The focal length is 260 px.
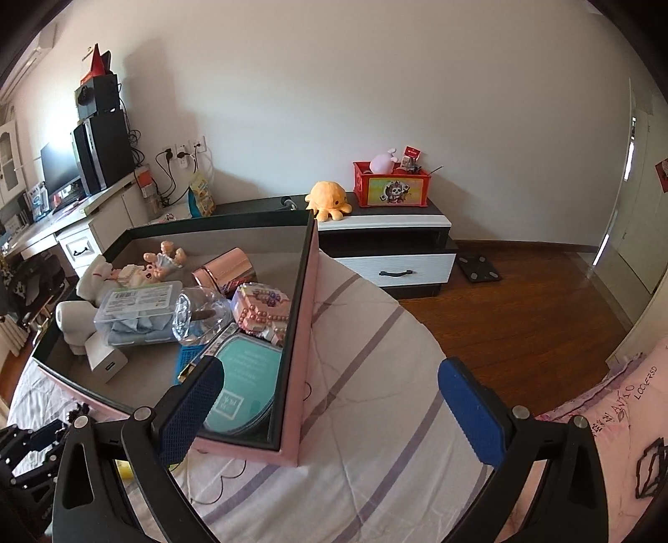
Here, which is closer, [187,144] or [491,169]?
[187,144]

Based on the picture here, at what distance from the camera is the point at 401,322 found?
22.5 centimetres

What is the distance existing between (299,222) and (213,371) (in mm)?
217

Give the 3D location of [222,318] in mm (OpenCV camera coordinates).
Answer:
(-84, 25, 190)

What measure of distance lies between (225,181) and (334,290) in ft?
3.95

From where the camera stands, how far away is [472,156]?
115.6 cm

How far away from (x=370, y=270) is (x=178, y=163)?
1.12 meters

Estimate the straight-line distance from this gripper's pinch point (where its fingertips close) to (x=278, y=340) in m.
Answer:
0.06

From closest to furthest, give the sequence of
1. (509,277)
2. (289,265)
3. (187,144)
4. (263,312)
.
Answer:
1. (263,312)
2. (289,265)
3. (187,144)
4. (509,277)

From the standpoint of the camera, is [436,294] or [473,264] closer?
[436,294]

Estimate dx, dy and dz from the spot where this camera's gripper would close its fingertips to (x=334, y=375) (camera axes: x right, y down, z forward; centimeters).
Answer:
(0.3, 3.1, 5.6)

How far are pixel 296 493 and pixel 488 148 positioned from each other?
1.65 m

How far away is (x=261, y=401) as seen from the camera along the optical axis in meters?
0.14

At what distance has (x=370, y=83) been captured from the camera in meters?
0.92

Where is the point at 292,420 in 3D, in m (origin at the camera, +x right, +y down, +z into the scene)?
(-0.021, 0.077, 0.133)

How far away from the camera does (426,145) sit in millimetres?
1129

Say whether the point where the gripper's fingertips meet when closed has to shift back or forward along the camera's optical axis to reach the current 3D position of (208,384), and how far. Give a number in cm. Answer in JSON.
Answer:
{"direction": "back", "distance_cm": 4.0}

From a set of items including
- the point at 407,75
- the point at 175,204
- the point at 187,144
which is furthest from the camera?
the point at 175,204

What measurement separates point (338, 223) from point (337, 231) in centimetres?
3.8

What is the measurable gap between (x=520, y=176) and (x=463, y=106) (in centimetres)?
62.9

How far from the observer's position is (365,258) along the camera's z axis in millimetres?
1084

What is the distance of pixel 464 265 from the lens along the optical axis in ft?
4.61

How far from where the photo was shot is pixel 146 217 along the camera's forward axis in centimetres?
106.4

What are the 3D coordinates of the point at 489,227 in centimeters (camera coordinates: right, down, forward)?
(107.9, -39.9, 146.1)

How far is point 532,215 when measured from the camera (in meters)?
1.40

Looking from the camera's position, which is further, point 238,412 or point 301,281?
point 301,281

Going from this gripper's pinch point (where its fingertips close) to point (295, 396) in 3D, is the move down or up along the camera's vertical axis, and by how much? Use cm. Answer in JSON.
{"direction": "down", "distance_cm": 3.0}
